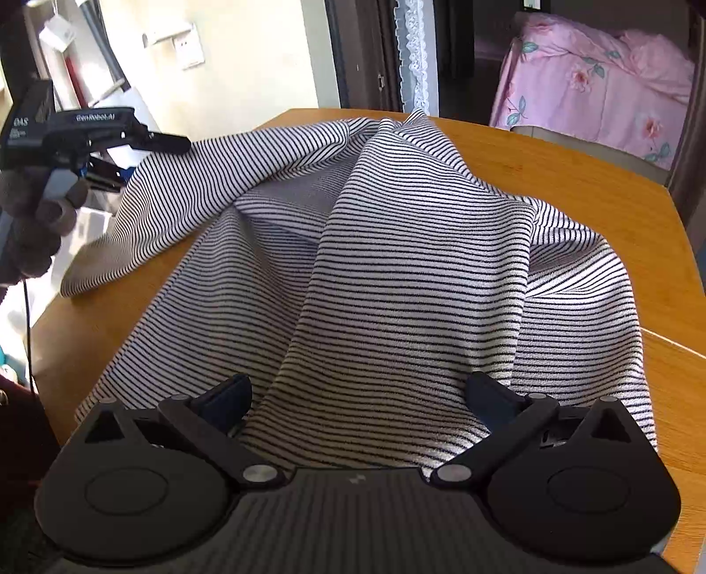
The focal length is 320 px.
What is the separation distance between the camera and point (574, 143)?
0.924 metres

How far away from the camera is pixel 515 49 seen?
80.0 cm

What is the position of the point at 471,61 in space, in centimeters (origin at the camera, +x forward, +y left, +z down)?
(249.4, -113.7, -235.6)

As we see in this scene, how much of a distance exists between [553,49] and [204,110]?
109.5cm

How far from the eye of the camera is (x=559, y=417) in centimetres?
7.7

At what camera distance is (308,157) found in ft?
0.834

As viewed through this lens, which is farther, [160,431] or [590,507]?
[160,431]

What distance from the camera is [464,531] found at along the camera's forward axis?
4.0 cm

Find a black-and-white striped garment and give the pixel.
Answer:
[397,265]

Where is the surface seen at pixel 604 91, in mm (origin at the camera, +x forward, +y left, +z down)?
(704, -839, -705)

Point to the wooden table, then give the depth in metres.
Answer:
(596,186), 0.291 metres

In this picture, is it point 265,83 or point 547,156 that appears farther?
point 265,83

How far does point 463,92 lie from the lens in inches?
77.82

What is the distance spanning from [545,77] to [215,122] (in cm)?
105.8

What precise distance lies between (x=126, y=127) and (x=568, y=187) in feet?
1.383

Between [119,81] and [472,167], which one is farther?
[119,81]

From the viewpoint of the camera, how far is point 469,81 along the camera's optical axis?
7.140ft

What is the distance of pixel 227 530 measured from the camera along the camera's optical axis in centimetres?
4.0

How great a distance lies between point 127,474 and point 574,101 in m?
1.313
